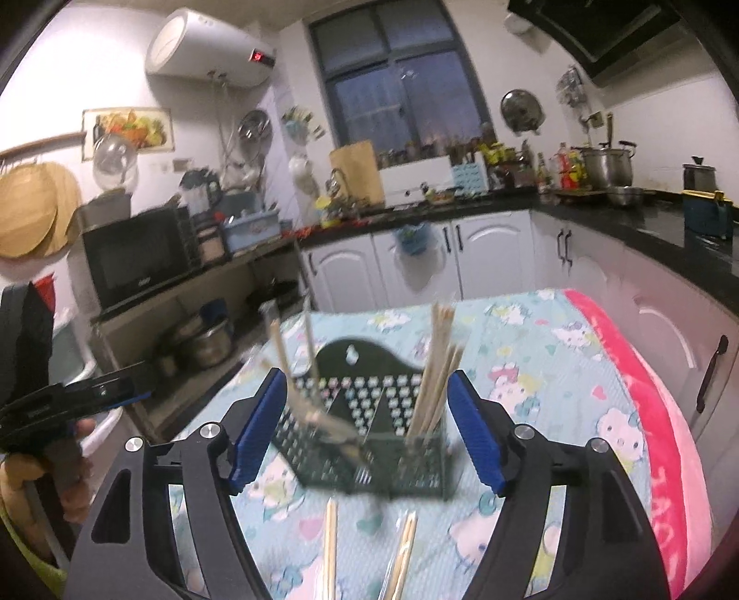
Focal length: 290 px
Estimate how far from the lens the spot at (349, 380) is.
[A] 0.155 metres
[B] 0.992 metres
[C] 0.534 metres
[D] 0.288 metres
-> D
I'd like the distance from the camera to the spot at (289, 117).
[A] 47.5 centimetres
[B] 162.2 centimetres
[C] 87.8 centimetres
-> B
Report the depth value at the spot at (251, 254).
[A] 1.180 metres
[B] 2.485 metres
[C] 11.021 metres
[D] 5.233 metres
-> A
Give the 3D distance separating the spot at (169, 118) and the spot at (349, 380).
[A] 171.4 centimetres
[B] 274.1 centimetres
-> A
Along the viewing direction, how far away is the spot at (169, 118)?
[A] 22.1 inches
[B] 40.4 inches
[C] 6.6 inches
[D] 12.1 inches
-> B
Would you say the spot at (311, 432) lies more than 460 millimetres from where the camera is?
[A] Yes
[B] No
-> B
